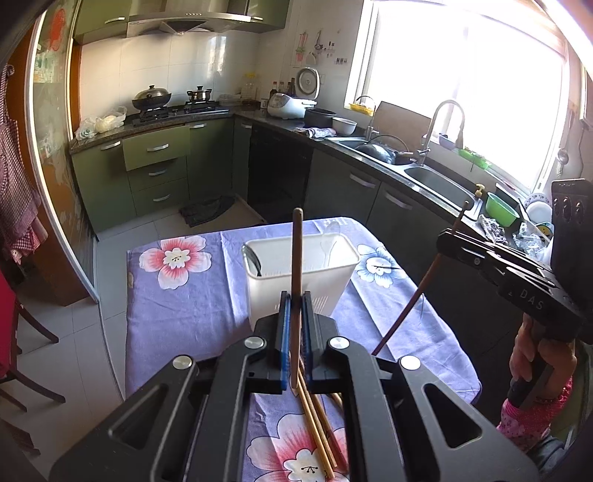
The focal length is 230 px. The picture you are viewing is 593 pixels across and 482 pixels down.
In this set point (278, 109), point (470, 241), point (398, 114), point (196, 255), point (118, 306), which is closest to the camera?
point (470, 241)

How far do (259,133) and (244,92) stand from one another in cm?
95.2

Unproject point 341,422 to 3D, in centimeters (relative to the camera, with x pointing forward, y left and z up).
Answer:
(24.6, -6.7, -25.5)

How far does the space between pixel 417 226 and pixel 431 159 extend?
0.618m

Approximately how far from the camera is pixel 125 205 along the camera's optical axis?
1328mm

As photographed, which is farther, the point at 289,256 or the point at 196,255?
the point at 196,255

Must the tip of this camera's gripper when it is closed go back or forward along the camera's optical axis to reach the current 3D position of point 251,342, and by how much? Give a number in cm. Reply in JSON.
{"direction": "back", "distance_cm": 5.1}

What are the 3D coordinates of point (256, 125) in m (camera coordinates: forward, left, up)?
(1.323, 0.246, 0.761)

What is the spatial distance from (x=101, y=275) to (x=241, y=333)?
55.82 inches

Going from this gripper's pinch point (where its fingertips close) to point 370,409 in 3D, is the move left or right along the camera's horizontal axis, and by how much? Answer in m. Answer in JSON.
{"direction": "right", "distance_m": 0.022}

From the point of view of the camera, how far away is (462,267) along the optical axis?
2.153 feet

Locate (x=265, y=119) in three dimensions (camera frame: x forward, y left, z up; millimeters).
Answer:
(1330, 188, 806)

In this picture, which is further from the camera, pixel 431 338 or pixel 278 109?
pixel 278 109

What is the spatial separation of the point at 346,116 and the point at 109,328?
6.604 feet

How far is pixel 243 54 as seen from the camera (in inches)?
63.91

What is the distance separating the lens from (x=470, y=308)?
0.651m

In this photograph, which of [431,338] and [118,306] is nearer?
[431,338]

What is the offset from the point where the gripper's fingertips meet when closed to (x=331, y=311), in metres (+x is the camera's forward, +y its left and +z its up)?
(0.220, -0.060, -0.074)

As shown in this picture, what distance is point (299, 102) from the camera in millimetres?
1300

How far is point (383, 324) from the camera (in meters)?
0.387

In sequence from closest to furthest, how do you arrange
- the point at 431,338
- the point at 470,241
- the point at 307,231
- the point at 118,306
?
the point at 470,241, the point at 431,338, the point at 307,231, the point at 118,306

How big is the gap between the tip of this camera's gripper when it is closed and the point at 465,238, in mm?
149

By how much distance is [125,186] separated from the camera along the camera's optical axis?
1246 mm

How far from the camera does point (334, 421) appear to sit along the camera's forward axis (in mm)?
247

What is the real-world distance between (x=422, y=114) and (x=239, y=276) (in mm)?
1421

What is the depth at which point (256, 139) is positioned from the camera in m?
1.378

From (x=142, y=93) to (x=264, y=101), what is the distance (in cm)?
107.0
